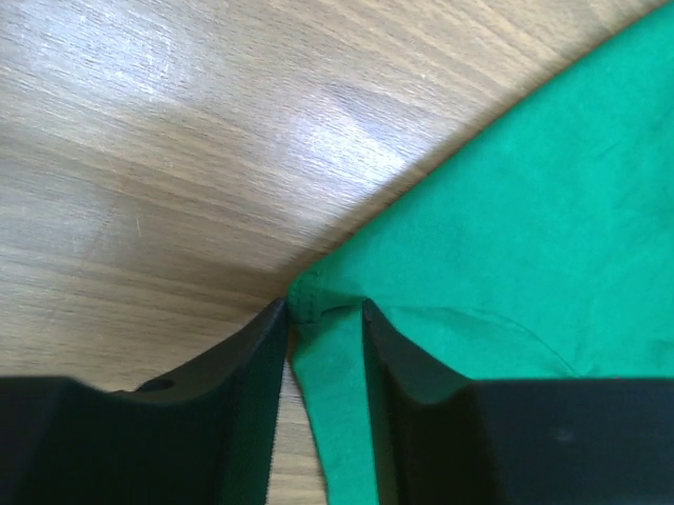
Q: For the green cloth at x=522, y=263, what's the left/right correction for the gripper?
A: Right 9.0 cm.
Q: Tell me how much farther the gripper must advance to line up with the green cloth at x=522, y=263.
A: Approx. 3.7 cm.
